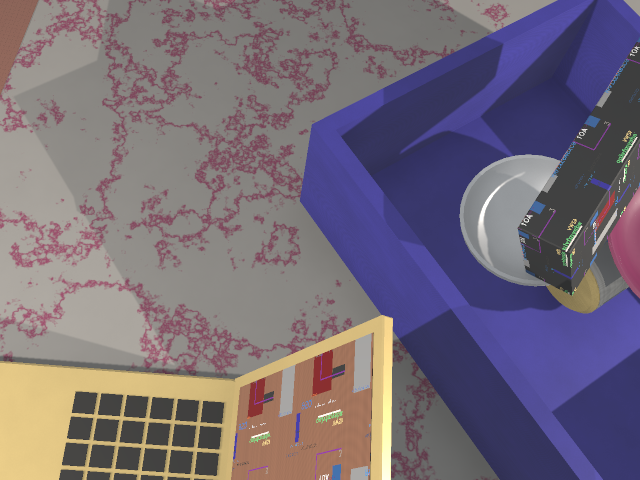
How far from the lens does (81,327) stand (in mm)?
631

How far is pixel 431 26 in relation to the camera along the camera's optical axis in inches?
31.50

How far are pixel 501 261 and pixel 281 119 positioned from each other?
0.244 m

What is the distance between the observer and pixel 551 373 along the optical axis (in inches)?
25.59

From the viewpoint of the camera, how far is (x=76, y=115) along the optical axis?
715 millimetres

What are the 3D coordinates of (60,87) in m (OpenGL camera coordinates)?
(-0.236, 0.139, -0.726)

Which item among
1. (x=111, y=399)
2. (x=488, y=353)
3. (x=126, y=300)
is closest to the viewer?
(x=488, y=353)

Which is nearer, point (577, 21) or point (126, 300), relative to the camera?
point (126, 300)

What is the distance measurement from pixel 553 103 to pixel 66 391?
0.512 meters

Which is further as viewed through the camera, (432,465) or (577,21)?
(577,21)

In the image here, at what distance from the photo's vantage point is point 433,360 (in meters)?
0.611

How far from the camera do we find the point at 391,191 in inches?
27.93

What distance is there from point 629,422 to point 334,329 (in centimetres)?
24.7

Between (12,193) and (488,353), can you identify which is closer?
(488,353)

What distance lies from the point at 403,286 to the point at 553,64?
304 millimetres

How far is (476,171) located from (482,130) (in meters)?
0.046

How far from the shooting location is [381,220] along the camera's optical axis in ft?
1.861

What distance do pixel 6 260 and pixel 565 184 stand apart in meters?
0.438

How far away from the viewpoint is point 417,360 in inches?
25.20

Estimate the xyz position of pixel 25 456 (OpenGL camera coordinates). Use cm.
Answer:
(-21.2, -15.6, -57.4)

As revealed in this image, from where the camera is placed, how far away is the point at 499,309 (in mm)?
670

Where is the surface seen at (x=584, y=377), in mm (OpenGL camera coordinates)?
(216, -112, -651)

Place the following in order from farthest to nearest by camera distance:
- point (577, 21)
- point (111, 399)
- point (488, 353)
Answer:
1. point (577, 21)
2. point (111, 399)
3. point (488, 353)
